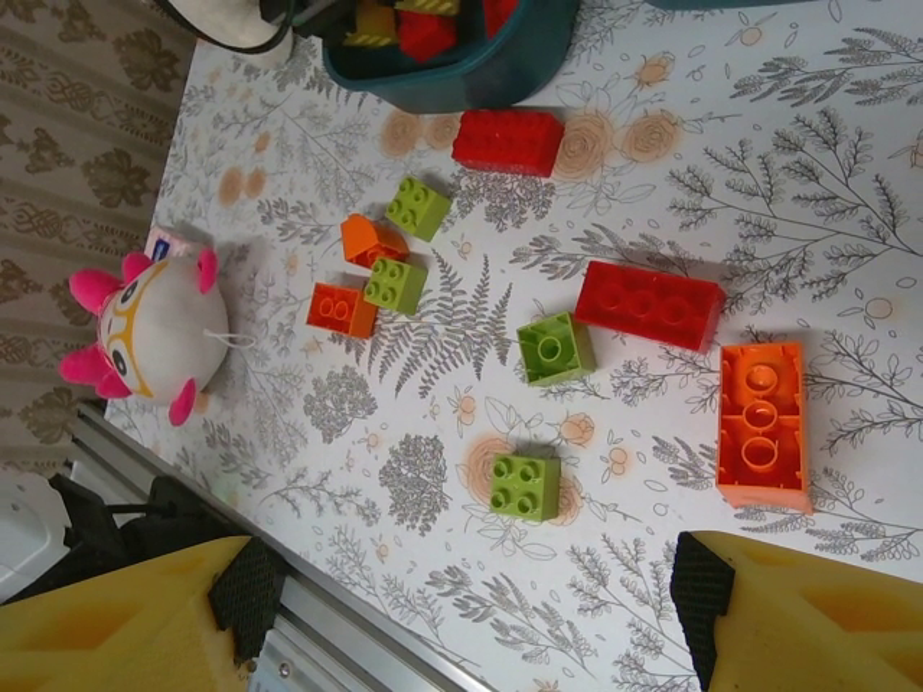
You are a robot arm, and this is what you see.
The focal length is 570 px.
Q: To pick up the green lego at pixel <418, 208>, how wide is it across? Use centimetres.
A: 3.6
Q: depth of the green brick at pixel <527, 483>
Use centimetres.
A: 29.3
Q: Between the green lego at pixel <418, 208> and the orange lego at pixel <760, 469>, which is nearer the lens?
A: orange lego
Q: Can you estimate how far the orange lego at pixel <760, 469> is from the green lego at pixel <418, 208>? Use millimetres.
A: 247
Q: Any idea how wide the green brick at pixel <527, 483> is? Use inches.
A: 1.4
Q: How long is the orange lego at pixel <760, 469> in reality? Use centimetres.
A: 6.7
